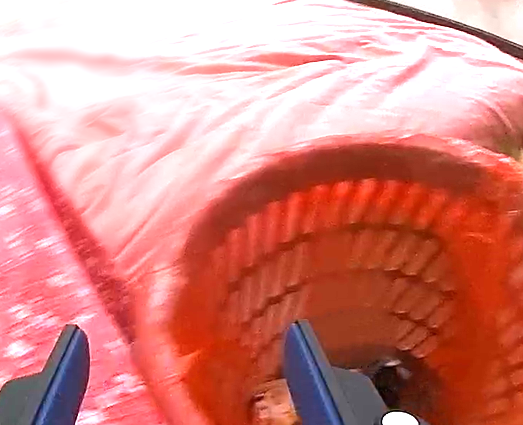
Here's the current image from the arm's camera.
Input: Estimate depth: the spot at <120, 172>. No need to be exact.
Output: around 72 cm
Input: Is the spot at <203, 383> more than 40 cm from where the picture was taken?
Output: no
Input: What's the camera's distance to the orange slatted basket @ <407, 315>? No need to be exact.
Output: around 40 cm
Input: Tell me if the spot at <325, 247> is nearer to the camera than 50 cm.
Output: yes
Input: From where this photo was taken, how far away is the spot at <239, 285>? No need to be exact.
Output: around 33 cm
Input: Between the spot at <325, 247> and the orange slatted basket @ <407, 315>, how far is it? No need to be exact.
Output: around 10 cm
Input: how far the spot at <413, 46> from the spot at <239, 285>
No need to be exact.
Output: around 89 cm
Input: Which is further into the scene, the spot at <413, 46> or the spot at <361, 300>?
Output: the spot at <413, 46>
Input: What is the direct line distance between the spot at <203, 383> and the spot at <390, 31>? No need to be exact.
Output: around 109 cm
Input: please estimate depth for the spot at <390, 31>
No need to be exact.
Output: around 111 cm
